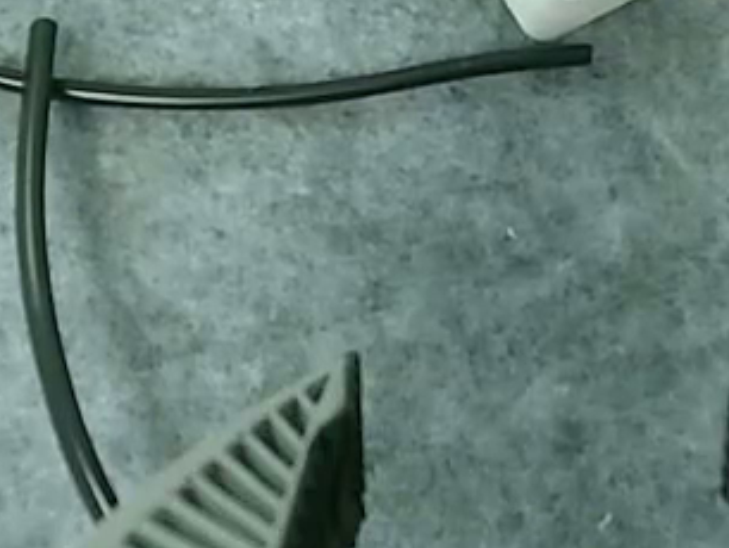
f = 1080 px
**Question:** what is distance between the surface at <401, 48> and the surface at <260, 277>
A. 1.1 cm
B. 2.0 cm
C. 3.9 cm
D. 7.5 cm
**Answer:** C

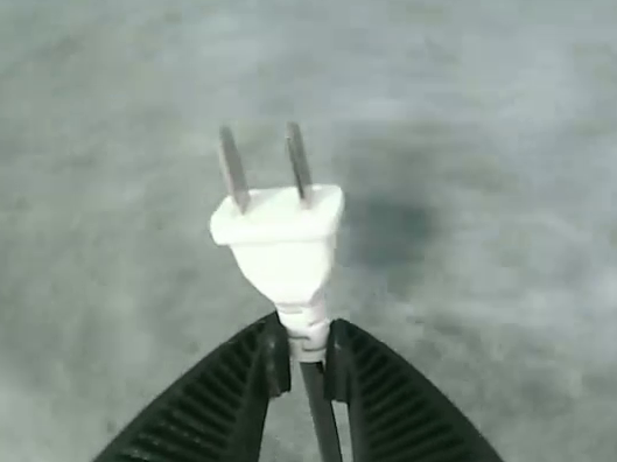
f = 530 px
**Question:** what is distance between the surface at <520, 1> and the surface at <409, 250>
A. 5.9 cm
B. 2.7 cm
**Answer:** A

